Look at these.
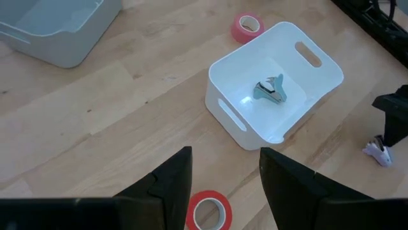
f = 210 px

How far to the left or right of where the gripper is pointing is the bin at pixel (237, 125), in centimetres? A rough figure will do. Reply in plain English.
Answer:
The horizontal offset in the image from the tool tip to the bin at pixel (237, 125) is 3 cm to the right.
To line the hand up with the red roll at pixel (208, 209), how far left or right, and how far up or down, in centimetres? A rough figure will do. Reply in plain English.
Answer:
Lining the jaws up with the red roll at pixel (208, 209) requires a translation of 1 cm to the left and 16 cm down.
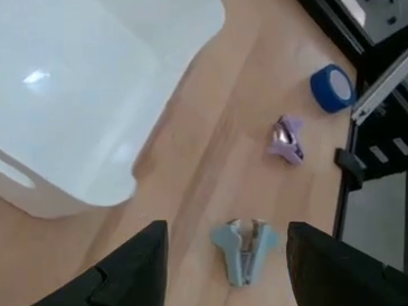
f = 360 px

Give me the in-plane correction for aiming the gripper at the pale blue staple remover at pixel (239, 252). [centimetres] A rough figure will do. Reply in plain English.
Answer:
Before approaching the pale blue staple remover at pixel (239, 252), the arm must first move 3 cm to the right and 11 cm down.
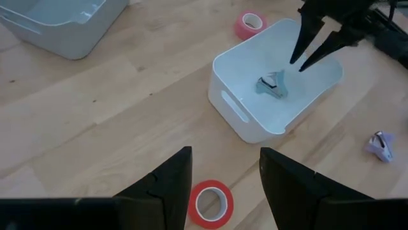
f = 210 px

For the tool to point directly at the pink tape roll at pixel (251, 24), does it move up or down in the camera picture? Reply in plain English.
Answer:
In my own camera frame, to point at the pink tape roll at pixel (251, 24) I have to go up.
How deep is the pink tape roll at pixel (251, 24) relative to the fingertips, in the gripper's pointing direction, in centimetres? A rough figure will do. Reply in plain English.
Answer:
The approach-axis offset between the TCP and the pink tape roll at pixel (251, 24) is 38 cm.
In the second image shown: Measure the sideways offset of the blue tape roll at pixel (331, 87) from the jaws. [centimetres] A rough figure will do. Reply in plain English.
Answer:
Taken left-right from the claw, the blue tape roll at pixel (331, 87) is located 17 cm to the right.
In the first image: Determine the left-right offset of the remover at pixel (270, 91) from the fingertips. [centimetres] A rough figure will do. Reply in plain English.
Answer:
Measured left/right from the fingertips, the remover at pixel (270, 91) sits 10 cm to the right.
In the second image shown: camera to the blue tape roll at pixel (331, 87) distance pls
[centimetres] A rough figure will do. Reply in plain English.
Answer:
From the lens, the blue tape roll at pixel (331, 87) is about 46 cm away.
